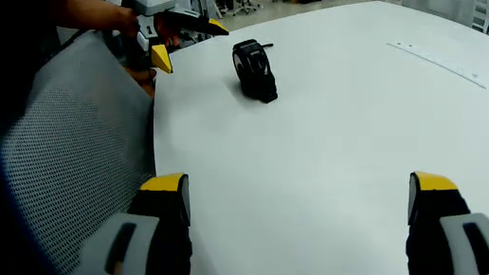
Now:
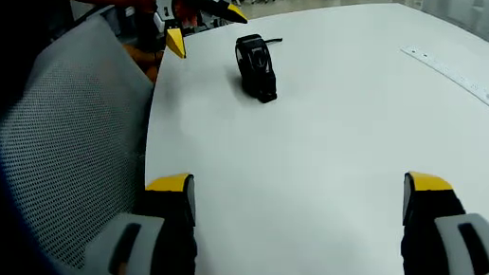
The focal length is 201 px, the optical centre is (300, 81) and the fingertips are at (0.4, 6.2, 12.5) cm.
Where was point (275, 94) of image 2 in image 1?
[276, 93]
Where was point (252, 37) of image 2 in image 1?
[249, 42]
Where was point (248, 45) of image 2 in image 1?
[246, 49]
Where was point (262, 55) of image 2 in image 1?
[260, 58]
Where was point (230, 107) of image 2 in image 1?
[231, 111]
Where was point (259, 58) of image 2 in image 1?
[258, 61]
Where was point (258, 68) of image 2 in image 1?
[257, 70]
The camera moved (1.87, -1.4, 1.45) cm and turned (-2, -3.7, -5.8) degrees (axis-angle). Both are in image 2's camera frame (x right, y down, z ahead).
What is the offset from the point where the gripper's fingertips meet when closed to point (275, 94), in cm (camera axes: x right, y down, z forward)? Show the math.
Match in image 1: (276, 93)
Lens distortion: small
Without the rotation = (276, 93) rotated by (2, 3.7, 5.8) degrees = (288, 84)
Disparity in x = 288 − 275 = 13 px
Pixels from centre = 288 − 300 = -12 px
Depth = (focal length × move right − pixels from centre × move ahead) ÷ disparity = (201 × 1.87 − (-12) × 1.45) ÷ 13 = (375.87 − (-17.4)) ÷ 13 = 393.27 ÷ 13 = 30.3 cm
Right of the camera = (x − centre x) × depth ÷ focal length = (275 − 300) × 30.3 ÷ 201 = -3.8 cm
Down from the camera = (y − centre y) × depth ÷ focal length = (94 − 81) × 30.3 ÷ 201 = 2.0 cm
Offset = (right, down, depth) − fingertips = (-3.8, 2.0, 30.3) − (0.4, 6.2, 12.5) = (-4.2, -4.2, 17.8) cm
Between the fingers? no
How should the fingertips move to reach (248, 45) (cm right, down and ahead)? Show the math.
Match in image 1: (246, 49)
Lens distortion: small
Without the rotation = (246, 49) rotated by (2, 3.7, 5.8) degrees = (263, 38)
Disparity in x = 263 − 248 = 15 px
Pixels from centre = 263 − 300 = -37 px
Depth = (focal length × move right − pixels from centre × move ahead) ÷ disparity = (201 × 1.87 − (-37) × 1.45) ÷ 15 = (375.87 − (-53.65)) ÷ 15 = 429.52 ÷ 15 = 28.6 cm
Right of the camera ≈ -7.7 cm
Down from the camera ≈ -5.3 cm
Offset = (right, down, depth) − fingertips = (-7.7, -5.3, 28.6) − (0.4, 6.2, 12.5) = (-8.1, -11.5, 16.1) cm
Between the fingers? no
